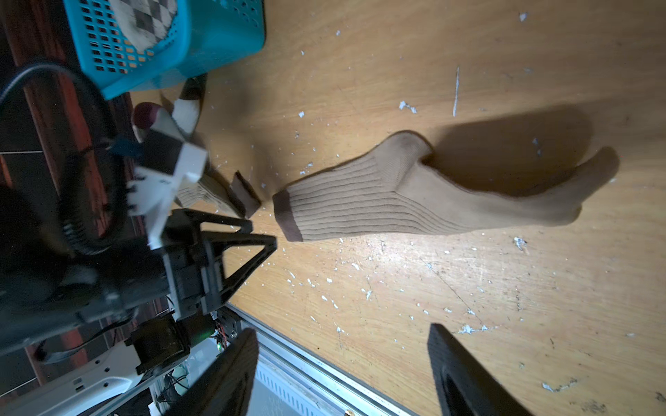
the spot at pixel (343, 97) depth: 22.7 cm.
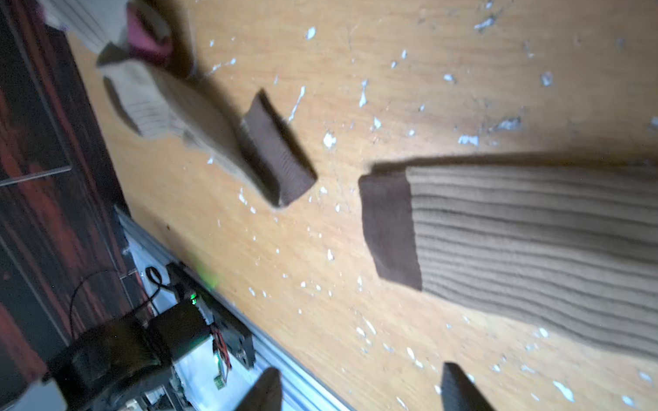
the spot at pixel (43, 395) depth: 30.4 cm.
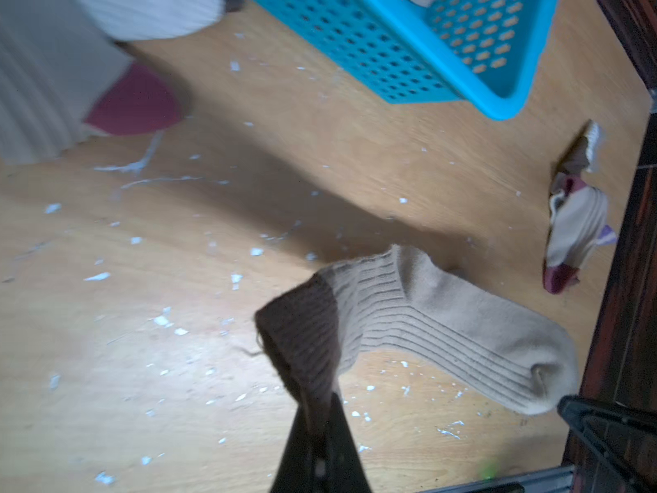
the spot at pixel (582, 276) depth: 54.2 cm.
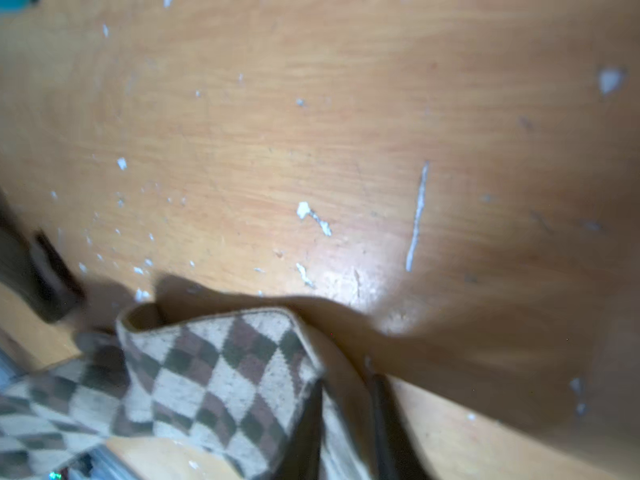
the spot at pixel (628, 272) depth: 5.8 cm.
